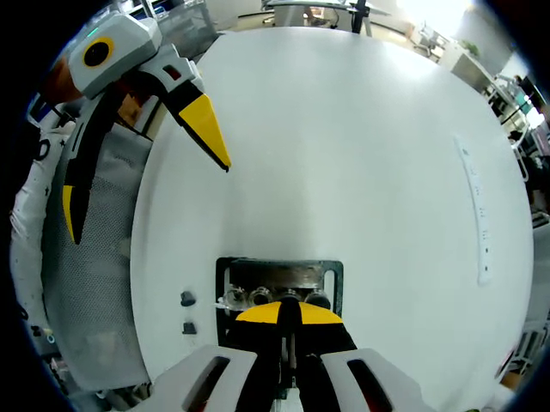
is point [198, 261] closer than 120 millimetres to the camera
(yes/no) Answer: No
Is the distance from the camera to point [369, 347] greater than the distance to point [348, 106]? (yes/no) Answer: No
How far is point [348, 106] from point [137, 300] in millimetres? Answer: ~438 millimetres
Point [405, 244] vs point [278, 117], which is nearer the lens? Answer: Point [405, 244]
How far is point [246, 116] from me, looking through this camera in millimetres? Answer: ~238 millimetres
Say the depth of point [137, 300]. Report lengths in millimetres. Answer: ~187 millimetres
